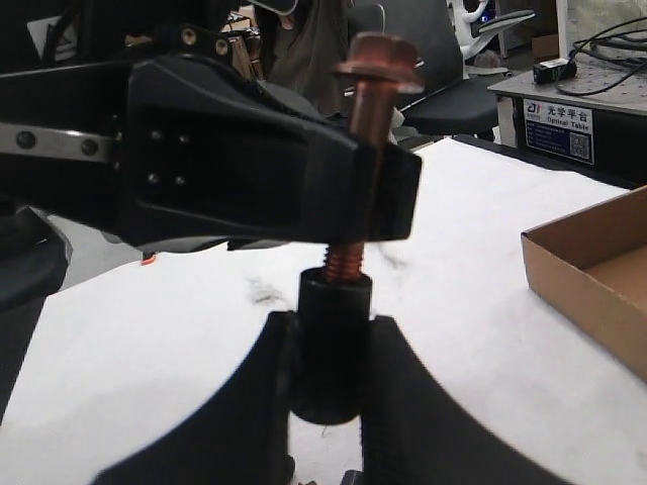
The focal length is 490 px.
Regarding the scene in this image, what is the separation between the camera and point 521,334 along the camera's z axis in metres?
0.358

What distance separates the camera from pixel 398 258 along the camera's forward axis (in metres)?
0.500

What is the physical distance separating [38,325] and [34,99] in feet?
1.860

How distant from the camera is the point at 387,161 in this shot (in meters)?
0.112

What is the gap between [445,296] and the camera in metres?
0.423

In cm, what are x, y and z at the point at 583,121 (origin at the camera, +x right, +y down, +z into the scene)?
(30.5, -12.0, 59.9)

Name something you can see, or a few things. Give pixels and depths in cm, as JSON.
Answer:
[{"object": "black sleeve", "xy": [332, 344], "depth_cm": 10.8}]

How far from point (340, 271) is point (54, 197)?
86 mm

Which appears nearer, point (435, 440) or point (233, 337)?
point (435, 440)

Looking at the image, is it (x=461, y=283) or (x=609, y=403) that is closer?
(x=609, y=403)

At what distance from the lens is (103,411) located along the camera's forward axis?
0.418 meters

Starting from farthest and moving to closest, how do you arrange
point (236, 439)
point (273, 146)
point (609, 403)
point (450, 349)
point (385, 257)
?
1. point (385, 257)
2. point (450, 349)
3. point (609, 403)
4. point (273, 146)
5. point (236, 439)

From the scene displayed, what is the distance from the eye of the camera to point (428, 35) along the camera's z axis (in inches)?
82.10

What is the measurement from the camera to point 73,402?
44.2cm

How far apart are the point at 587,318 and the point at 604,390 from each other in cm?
5.0

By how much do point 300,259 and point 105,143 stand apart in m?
0.428

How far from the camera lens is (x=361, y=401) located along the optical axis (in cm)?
10.7

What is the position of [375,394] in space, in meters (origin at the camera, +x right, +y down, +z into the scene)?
(0.008, 0.032, 0.092)
